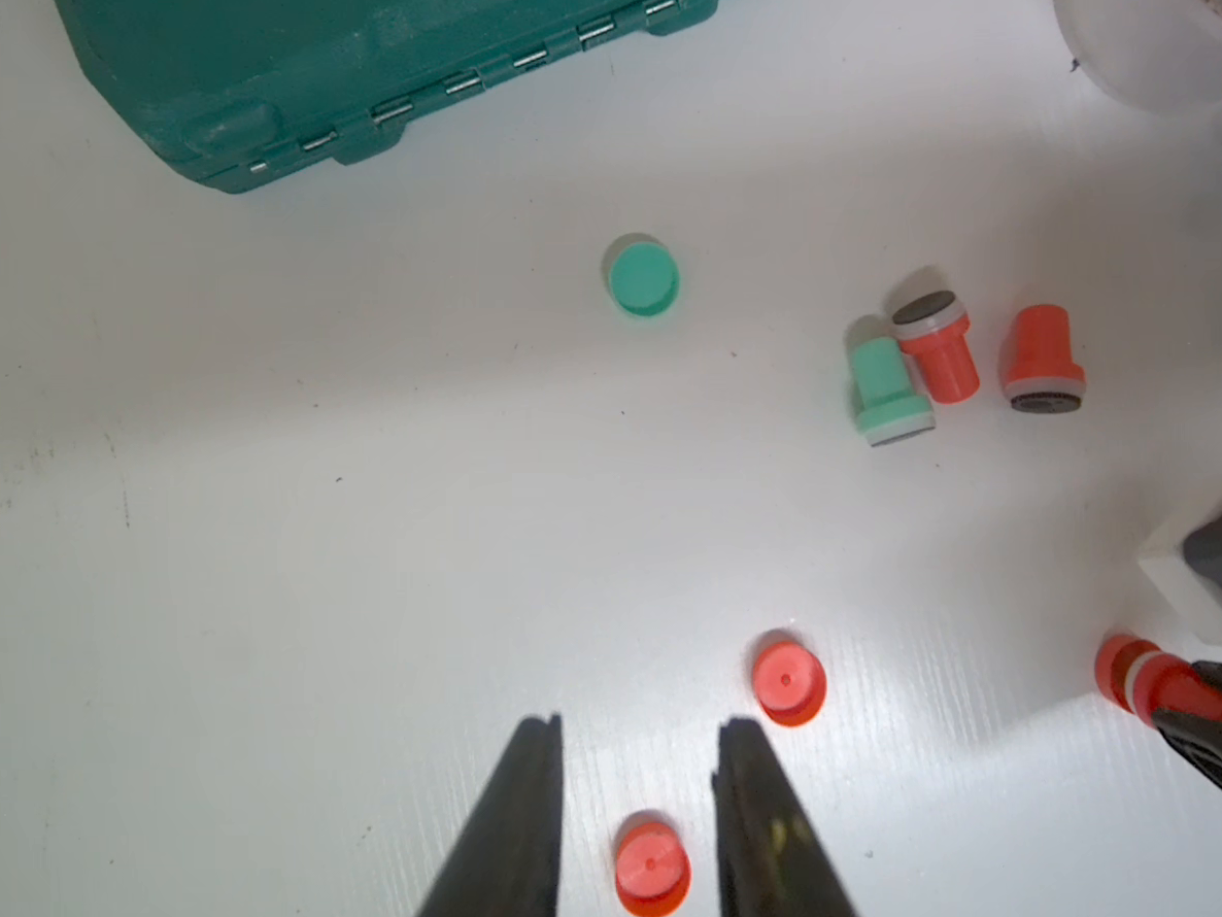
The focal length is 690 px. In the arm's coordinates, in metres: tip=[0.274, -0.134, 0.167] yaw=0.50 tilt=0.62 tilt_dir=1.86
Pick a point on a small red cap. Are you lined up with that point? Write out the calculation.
Small red cap: pixel (654, 870)
Where the gripper would land if lowered straight down: (578, 575)
Error right in the image ≈ 0.027 m
Error up in the image ≈ -0.095 m
Image right, in the arm's axes = (cos(yaw), sin(yaw)) = (cos(0.50), sin(0.50)) = (0.878, 0.479)
Image up, in the arm's axes = (-sin(yaw), cos(yaw)) = (-0.479, 0.878)
Move = error right · image right + error up · image up = 0.027 · (0.878, 0.479) + (-0.095) · (-0.479, 0.878) = (0.069, -0.070) m
New position = tip + move = (0.274, -0.134) + (0.069, -0.070) = (0.343, -0.204) m
Length of the move = √(0.069² + (-0.070)²) = 0.098 m
Lined up (within 0.02 m)? 0.098 ≥ 0.02, so no
